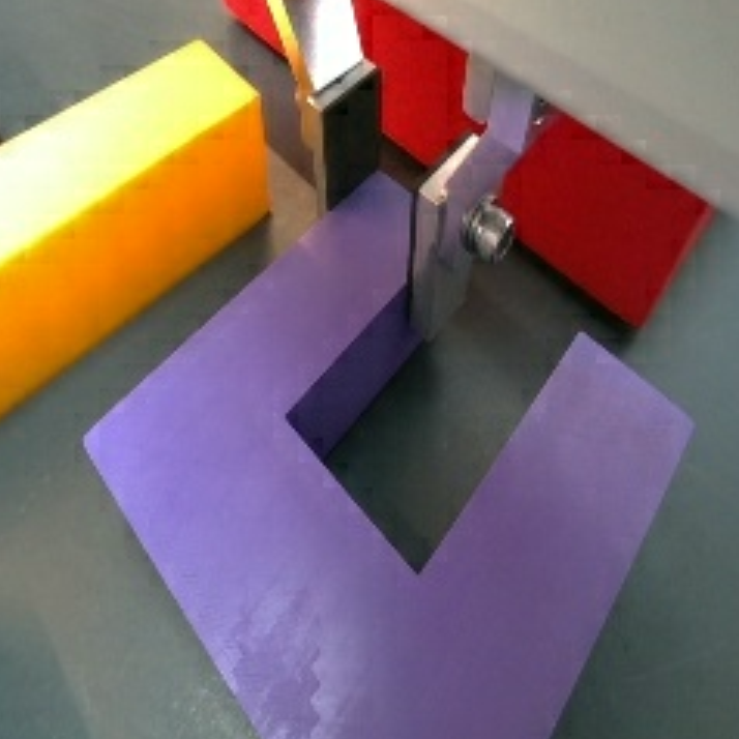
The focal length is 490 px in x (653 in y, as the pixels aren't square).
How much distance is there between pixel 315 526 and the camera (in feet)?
0.357

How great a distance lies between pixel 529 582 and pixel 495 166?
0.077 m

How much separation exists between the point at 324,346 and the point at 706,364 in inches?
4.91

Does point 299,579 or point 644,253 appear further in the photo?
point 644,253

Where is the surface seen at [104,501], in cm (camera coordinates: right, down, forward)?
(-7.4, 2.8, 13.3)

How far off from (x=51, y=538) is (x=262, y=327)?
0.231ft

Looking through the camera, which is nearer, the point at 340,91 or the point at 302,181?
the point at 340,91

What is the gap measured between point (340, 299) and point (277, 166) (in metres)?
0.081

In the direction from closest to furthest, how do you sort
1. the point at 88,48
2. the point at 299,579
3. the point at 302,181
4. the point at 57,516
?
the point at 299,579 → the point at 57,516 → the point at 302,181 → the point at 88,48

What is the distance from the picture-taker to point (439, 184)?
12.1 centimetres

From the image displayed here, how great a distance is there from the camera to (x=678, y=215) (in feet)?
0.429

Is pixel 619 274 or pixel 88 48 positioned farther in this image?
pixel 88 48

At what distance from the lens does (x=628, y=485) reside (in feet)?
0.381

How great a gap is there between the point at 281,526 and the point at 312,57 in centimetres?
9.6

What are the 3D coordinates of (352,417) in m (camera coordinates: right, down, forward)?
(-0.005, 0.011, 0.153)

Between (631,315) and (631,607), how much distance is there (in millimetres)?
68

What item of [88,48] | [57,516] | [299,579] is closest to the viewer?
[299,579]

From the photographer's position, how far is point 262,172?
0.566ft

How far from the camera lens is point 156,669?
0.115 m

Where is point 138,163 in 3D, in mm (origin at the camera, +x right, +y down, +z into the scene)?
(-68, -46, 140)

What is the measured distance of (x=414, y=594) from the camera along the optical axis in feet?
0.341

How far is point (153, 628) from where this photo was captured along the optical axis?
11.9 centimetres

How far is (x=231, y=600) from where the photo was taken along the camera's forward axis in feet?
0.331
